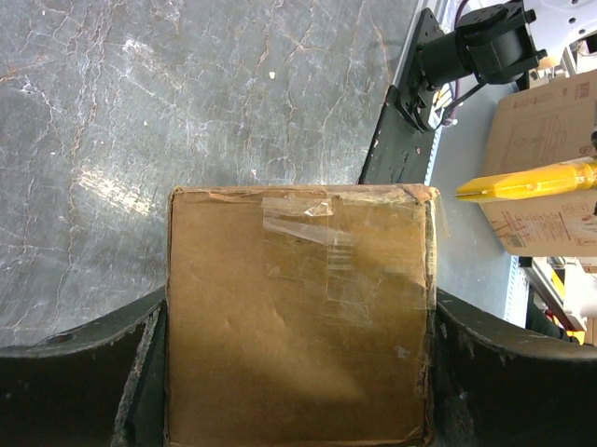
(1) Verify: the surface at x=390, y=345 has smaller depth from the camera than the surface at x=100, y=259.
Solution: yes
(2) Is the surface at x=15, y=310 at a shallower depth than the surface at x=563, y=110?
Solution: yes
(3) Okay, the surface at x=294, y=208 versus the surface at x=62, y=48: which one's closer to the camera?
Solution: the surface at x=294, y=208
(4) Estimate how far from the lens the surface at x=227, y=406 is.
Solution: 9.2 cm
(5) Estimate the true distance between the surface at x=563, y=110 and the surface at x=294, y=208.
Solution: 69.9 cm
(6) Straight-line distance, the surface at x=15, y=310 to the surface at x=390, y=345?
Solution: 21.6 cm
